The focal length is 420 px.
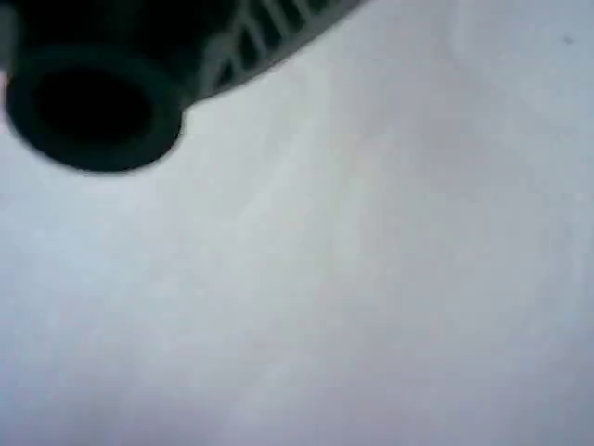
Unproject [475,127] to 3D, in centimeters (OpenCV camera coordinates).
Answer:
(8.1, -3.9, 18.5)

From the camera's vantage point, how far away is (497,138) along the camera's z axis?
0.187 metres

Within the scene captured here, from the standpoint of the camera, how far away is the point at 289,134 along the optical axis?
189 millimetres

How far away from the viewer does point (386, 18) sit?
17.1cm

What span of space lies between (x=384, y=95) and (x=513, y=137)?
6.1 centimetres

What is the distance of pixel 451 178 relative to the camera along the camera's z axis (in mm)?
195

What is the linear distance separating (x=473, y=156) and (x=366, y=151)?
48mm

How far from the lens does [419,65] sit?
0.177 metres

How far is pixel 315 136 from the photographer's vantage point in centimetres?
18.9

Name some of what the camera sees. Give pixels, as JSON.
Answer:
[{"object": "black sleeve", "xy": [92, 107]}]

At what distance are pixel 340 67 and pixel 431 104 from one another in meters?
0.043

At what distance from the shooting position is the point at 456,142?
7.40 inches

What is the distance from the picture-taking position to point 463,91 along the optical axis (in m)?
0.180

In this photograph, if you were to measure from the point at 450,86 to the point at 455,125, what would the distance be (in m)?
0.017

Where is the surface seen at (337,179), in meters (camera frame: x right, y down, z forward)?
(0.021, -0.017, 0.197)
